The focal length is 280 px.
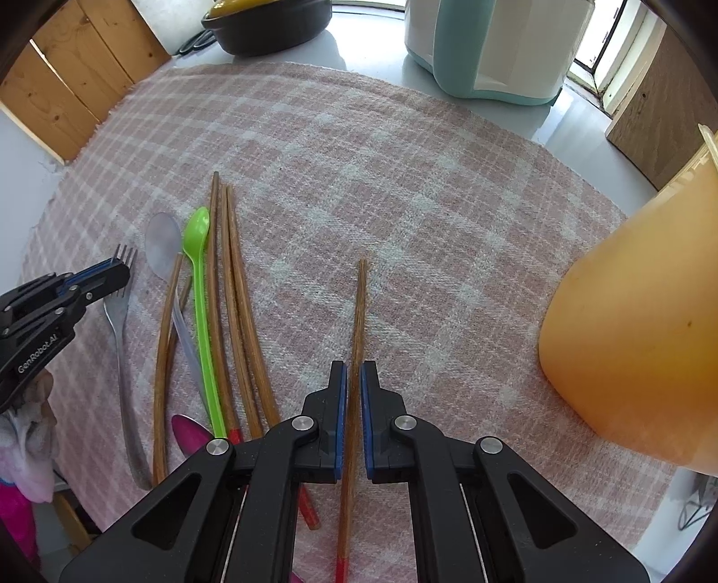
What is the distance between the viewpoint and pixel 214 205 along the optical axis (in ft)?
0.54

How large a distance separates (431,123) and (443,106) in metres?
0.03

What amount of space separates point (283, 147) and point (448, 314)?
0.518 ft

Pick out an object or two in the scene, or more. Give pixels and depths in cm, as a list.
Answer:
- single wooden chopstick [360, 310]: 14.2 cm
- pink spoon [191, 433]: 11.8 cm

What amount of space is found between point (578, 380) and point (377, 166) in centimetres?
16.8

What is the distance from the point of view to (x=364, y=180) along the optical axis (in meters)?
0.16

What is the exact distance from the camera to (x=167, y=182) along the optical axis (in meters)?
0.18

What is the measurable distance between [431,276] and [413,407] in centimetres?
7.0

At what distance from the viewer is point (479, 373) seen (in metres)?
0.13

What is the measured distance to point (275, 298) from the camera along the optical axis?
0.15m

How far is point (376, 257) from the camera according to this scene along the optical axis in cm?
15.0

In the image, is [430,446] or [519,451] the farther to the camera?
[519,451]

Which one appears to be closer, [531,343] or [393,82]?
[531,343]

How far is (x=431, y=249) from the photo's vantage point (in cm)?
14.8

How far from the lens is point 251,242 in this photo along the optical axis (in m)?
0.16

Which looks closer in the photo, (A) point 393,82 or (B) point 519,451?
(B) point 519,451

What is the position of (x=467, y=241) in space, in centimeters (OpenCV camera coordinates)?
(6.6, -3.3, 14.8)

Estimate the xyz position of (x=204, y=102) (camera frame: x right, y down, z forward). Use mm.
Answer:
(-155, -203, 202)
